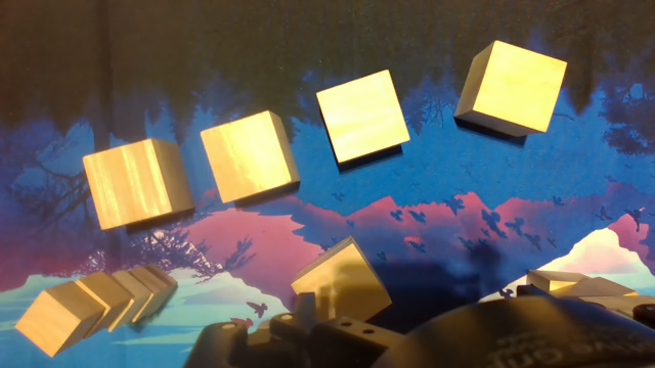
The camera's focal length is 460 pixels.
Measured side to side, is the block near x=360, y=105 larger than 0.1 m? no
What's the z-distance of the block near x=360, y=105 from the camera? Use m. 0.367
